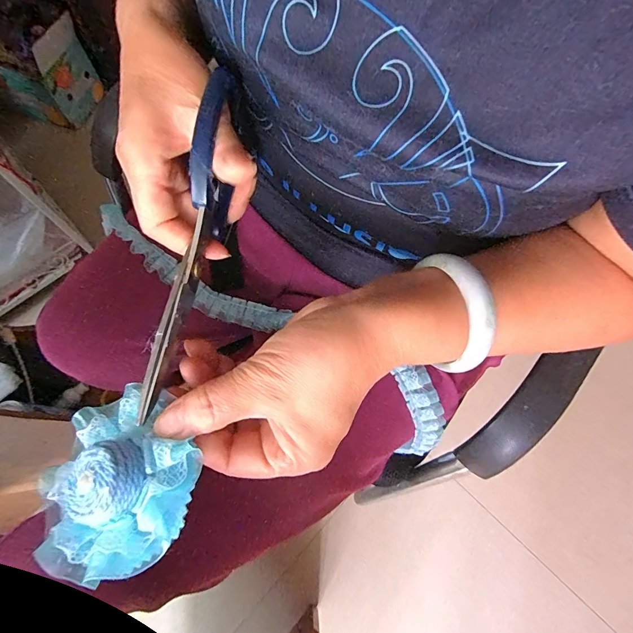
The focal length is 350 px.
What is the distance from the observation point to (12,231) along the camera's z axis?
2.498 ft

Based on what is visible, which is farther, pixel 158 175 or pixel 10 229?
pixel 10 229

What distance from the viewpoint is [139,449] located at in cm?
15.9

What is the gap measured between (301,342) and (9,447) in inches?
25.06

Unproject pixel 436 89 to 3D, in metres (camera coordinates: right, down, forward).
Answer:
(0.054, -0.102, 0.160)

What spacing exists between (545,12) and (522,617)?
3.256 feet

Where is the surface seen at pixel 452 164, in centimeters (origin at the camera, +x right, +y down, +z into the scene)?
(6.1, -6.9, 16.1)

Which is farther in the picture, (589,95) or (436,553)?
(436,553)

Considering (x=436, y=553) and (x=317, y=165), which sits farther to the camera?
(x=436, y=553)

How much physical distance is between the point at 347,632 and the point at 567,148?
2.765 feet

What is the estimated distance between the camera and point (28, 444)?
57.7cm

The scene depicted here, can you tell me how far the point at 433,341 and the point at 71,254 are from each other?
3.289 feet

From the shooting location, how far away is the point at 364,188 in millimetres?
232

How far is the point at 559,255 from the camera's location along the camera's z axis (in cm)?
20.2

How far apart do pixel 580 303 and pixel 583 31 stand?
130mm

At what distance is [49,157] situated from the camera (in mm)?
1086

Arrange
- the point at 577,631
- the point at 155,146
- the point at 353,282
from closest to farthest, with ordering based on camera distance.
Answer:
the point at 155,146
the point at 353,282
the point at 577,631

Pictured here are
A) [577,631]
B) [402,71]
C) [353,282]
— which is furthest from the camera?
[577,631]

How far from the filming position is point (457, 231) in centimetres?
21.8

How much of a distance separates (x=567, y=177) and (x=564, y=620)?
3.225ft

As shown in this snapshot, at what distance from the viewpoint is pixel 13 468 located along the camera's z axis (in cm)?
57.1

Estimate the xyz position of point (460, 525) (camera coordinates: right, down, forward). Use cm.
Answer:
(31.2, 45.4, 76.9)

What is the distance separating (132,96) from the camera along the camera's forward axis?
18.3 centimetres
